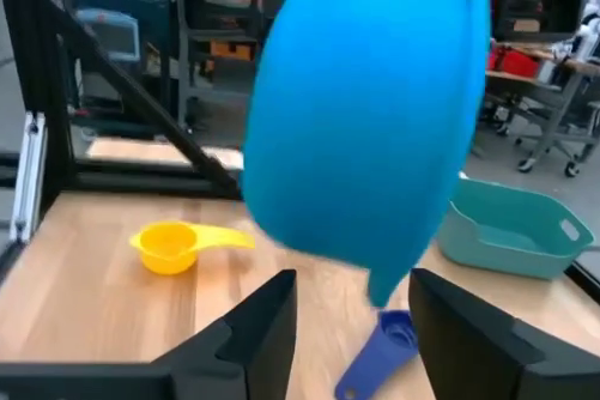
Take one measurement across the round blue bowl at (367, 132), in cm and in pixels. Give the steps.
Physical span ≈ 5.1 cm
Edges: (250, 109), (463, 161)
Span in the image = √((463 − 250)² + (161 − 109)²) = 219 px
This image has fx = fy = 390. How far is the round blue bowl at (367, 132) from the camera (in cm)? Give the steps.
Depth = focal length × physical span ÷ span in the image = 390 × 5.1 ÷ 219 = 9.1 cm
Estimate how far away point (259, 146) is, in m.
0.095
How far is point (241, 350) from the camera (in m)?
0.062
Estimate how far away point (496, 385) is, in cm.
6.3
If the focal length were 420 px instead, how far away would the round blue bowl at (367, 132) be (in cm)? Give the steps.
Depth = focal length × physical span ÷ span in the image = 420 × 5.1 ÷ 219 = 9.8 cm
